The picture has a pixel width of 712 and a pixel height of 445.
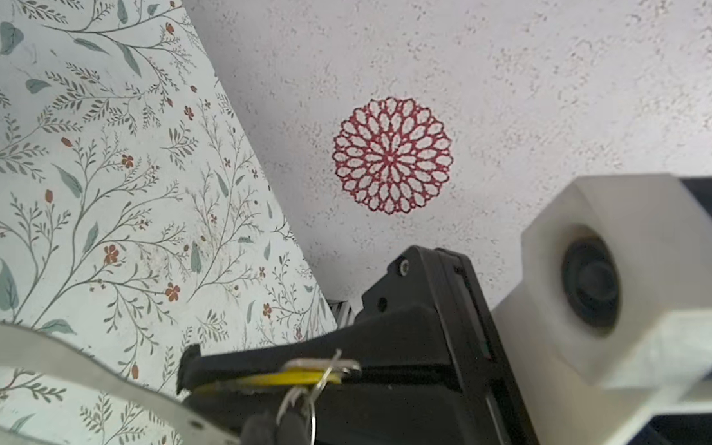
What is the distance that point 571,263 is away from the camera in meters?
0.11

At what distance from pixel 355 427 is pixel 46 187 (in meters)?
0.31

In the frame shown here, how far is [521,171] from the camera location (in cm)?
63.8

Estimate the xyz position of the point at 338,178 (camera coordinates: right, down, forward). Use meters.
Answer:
(-0.035, -0.067, 0.686)

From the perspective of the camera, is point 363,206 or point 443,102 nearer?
point 443,102

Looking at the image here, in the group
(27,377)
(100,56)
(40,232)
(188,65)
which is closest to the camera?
(27,377)

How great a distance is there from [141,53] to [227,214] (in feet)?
0.65

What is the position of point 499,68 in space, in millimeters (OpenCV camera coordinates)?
(174, -185, 582)

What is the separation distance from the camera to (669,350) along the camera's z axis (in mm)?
90

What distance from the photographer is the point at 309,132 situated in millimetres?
659

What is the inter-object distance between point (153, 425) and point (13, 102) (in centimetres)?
26.9

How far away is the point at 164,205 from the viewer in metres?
0.41

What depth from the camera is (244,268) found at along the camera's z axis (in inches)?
20.34

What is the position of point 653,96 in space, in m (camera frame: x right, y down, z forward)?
(0.336, -0.140, 0.574)

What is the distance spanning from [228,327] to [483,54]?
0.44 m

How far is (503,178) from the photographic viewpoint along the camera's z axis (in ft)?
2.12

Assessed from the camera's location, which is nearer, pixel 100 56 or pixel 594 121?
pixel 100 56

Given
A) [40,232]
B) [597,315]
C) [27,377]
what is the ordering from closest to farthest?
[597,315], [27,377], [40,232]

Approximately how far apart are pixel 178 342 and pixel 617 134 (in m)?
0.56

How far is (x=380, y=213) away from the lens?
701mm

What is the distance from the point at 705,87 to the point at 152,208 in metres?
0.62

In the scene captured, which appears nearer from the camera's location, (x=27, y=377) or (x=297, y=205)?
(x=27, y=377)

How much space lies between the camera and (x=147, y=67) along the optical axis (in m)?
0.44
